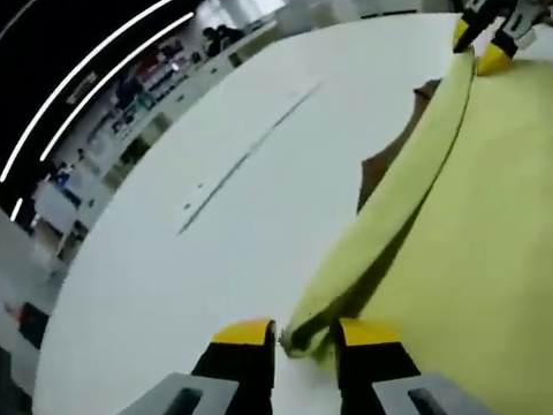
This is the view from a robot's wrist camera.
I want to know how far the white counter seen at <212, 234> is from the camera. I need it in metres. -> Roughly 0.237 metres from the viewpoint.
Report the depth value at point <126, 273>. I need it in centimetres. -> About 30.4 centimetres from the camera.
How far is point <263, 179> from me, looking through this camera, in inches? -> The camera is 9.7 inches from point <263, 179>.
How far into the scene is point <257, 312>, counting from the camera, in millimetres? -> The camera is 155 millimetres from point <257, 312>.
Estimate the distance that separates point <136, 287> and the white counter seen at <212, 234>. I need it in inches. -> They're about 5.6 inches apart.
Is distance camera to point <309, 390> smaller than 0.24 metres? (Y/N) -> Y
